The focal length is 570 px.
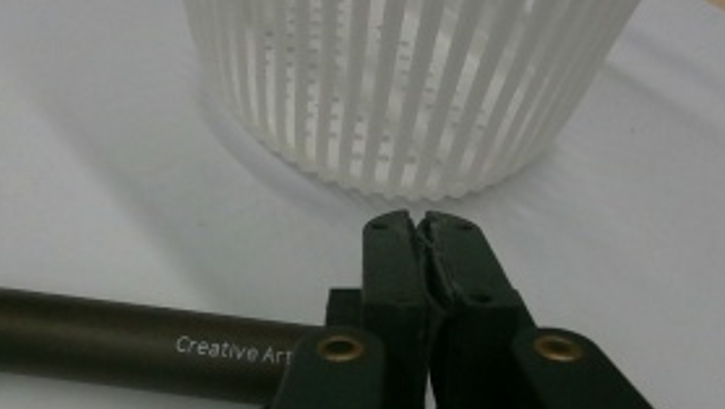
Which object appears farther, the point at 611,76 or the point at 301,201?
the point at 611,76

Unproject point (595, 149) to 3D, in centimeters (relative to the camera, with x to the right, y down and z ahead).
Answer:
(7.8, -1.8, 19.0)

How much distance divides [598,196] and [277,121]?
0.101 metres

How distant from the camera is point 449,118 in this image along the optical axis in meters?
0.137

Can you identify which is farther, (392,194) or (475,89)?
(392,194)

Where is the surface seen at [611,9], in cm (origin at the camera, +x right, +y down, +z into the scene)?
(5.5, -4.3, 12.5)

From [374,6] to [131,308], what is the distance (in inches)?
3.25

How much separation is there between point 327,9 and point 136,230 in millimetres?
83

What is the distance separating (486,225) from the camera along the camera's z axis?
0.167m

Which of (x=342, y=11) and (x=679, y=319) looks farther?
(x=679, y=319)

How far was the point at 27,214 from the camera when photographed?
0.157 metres

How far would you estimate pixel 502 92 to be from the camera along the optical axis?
0.432 ft

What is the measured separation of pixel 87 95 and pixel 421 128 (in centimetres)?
11.6

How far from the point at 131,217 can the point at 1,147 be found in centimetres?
4.9

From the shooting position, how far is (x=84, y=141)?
175 millimetres

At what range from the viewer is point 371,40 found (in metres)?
0.119

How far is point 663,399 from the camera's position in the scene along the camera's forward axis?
139 mm

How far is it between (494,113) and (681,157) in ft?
0.305

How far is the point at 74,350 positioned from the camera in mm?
120

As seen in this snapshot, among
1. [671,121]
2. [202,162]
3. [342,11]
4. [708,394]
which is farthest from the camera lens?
[671,121]

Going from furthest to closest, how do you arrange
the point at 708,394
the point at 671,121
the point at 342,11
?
the point at 671,121 > the point at 708,394 > the point at 342,11

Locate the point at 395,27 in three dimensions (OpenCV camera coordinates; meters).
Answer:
(0.007, -0.035, 0.115)

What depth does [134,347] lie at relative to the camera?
119 millimetres
